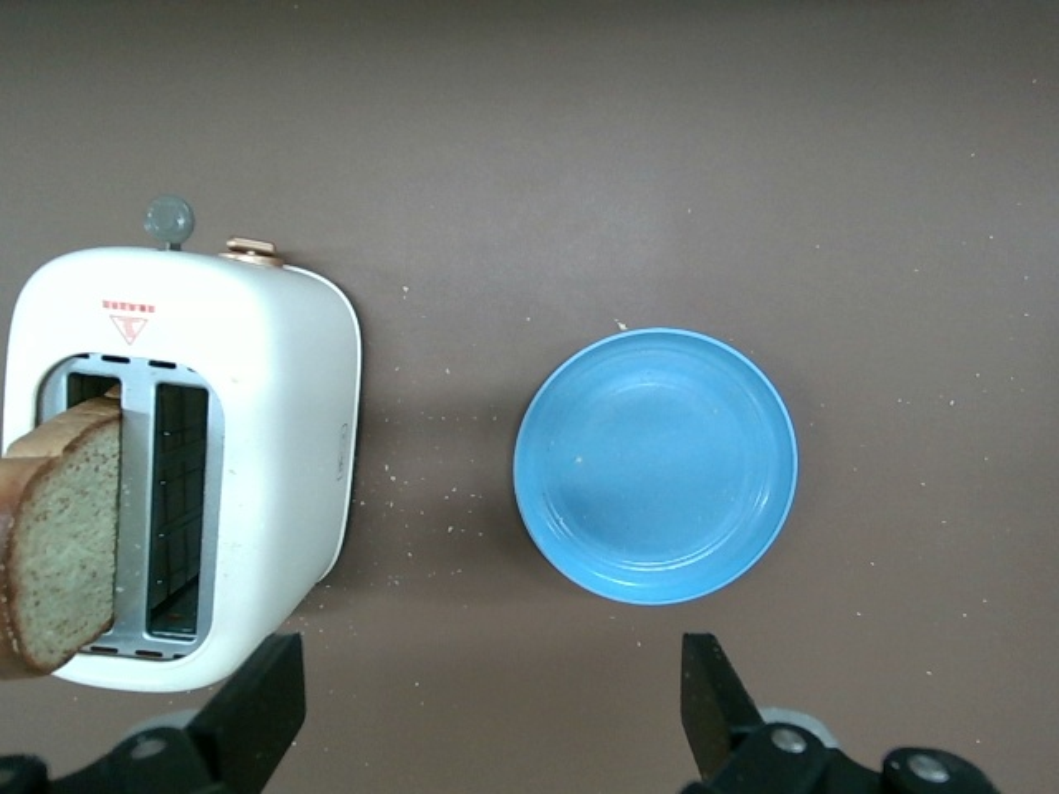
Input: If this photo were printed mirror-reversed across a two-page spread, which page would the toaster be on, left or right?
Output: right
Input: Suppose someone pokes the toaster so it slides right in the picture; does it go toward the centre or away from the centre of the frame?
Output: toward the centre
